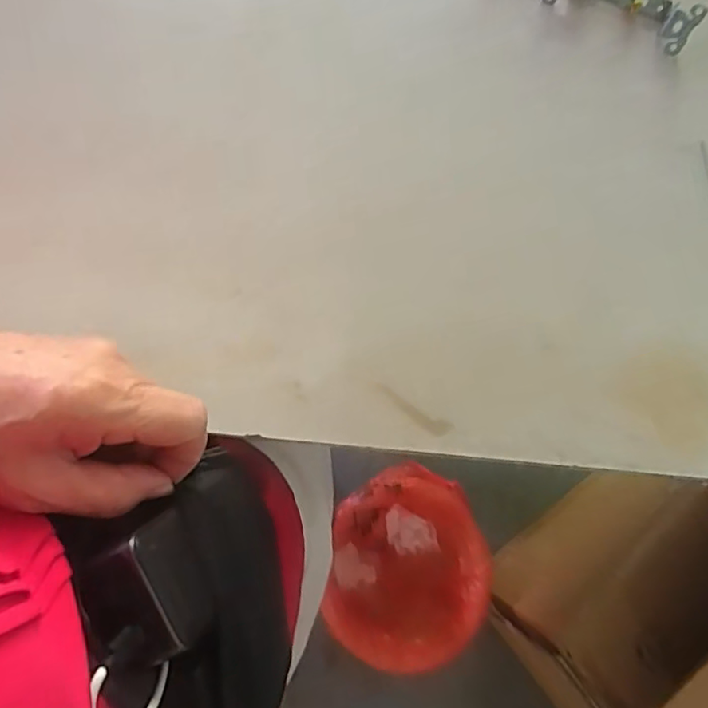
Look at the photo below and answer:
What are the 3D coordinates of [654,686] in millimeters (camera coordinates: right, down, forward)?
(337, 372, 647)

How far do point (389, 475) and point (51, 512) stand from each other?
0.646 metres

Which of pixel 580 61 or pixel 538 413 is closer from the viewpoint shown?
pixel 538 413

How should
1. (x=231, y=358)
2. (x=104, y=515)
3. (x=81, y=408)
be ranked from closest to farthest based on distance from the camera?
(x=81, y=408), (x=104, y=515), (x=231, y=358)

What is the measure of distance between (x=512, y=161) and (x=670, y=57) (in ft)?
0.477

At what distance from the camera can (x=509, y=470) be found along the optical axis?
3.414ft

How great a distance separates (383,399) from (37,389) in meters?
0.186

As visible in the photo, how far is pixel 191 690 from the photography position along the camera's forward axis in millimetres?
252

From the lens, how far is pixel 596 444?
33.7cm

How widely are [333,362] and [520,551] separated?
0.773 m

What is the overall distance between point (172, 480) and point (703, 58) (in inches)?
17.99

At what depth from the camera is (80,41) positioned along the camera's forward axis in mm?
392

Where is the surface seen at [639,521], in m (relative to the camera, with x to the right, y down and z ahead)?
(0.389, 0.228, 0.779)

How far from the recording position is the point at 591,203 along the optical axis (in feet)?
1.212

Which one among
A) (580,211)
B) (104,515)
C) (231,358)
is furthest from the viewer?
(580,211)

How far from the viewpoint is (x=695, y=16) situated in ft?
1.242

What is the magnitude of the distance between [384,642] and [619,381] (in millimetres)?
597

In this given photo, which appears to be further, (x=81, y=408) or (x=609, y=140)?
(x=609, y=140)

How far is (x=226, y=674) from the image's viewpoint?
0.267m

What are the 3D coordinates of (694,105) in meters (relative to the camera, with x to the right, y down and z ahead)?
(0.238, -0.174, 0.390)

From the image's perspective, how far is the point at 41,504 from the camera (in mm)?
235

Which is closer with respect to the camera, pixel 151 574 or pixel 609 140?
pixel 151 574

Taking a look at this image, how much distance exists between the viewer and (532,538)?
0.986m
